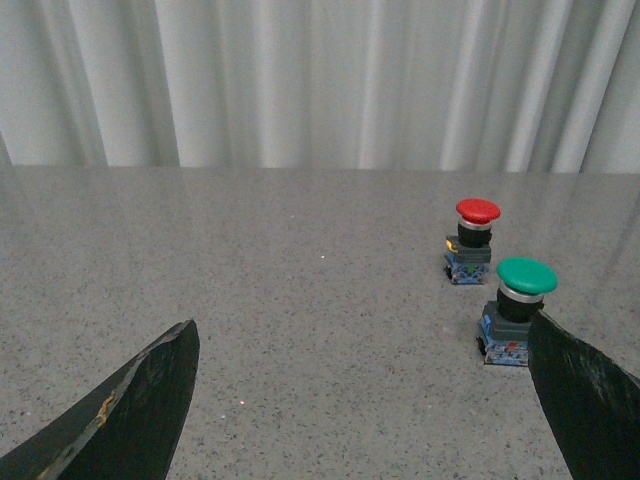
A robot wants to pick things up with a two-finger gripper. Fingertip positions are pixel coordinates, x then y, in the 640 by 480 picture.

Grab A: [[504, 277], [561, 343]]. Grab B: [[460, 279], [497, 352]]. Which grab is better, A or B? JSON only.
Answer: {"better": "A", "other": "slips"}

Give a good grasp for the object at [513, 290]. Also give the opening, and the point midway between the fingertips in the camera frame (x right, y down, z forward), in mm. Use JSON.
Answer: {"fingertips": [[476, 306], [557, 308]], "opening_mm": 57, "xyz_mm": [139, 43, 280]}

